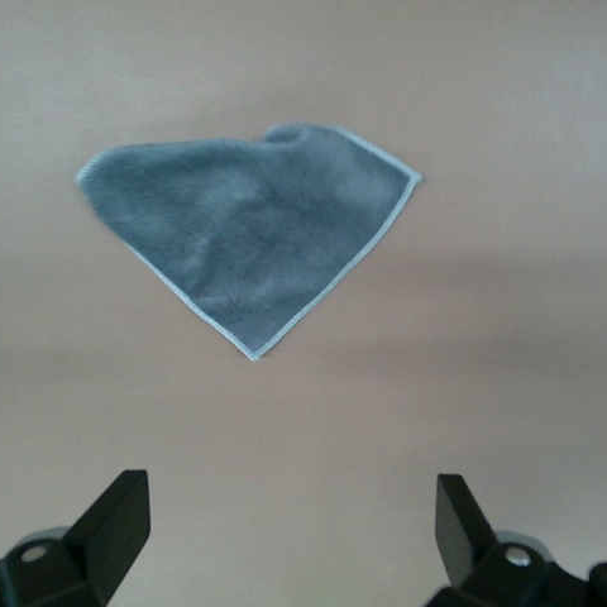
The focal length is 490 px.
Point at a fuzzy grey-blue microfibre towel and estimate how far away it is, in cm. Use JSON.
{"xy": [248, 228], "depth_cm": 45.1}
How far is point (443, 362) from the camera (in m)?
0.501
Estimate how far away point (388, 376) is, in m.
0.504
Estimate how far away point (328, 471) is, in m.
0.532
